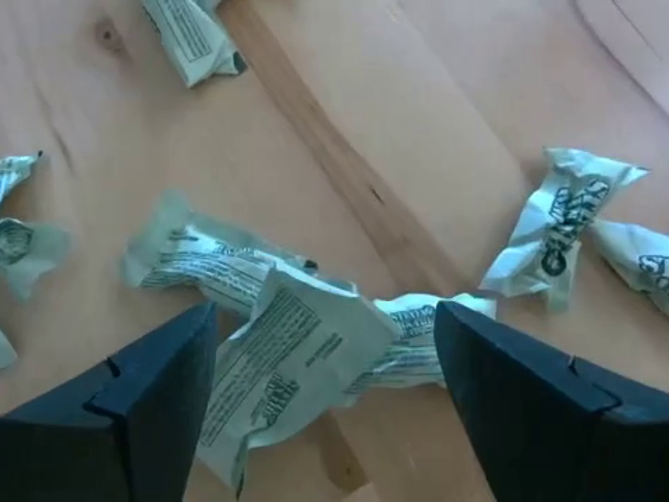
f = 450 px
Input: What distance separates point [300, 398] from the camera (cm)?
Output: Around 11.2 cm.
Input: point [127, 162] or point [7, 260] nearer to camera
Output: Point [7, 260].
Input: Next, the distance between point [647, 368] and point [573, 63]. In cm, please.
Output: Around 9.8 cm, point to point.
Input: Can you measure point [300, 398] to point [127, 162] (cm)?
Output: approx 8.4 cm
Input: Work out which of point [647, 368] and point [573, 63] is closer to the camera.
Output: Looks like point [647, 368].
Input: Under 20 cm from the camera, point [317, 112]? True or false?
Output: true
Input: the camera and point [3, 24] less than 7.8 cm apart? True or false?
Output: false
